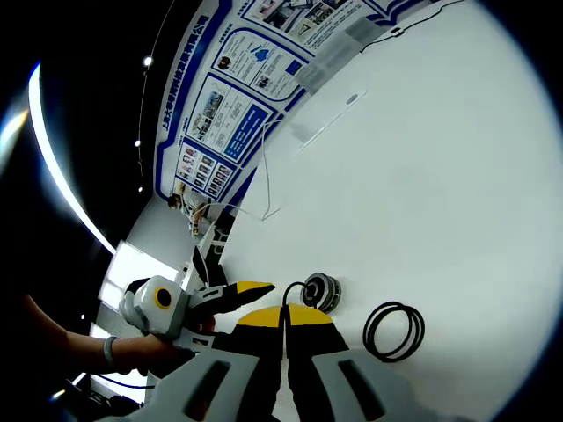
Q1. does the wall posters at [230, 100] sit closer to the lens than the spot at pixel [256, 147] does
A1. Yep

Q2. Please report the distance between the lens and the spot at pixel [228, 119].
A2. 220 centimetres

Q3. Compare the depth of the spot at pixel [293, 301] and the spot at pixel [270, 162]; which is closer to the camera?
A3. The spot at pixel [293, 301]

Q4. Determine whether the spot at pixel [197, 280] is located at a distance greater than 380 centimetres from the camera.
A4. Nope

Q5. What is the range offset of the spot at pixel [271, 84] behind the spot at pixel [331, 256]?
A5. 154 centimetres

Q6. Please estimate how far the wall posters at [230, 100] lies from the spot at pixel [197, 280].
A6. 220 centimetres

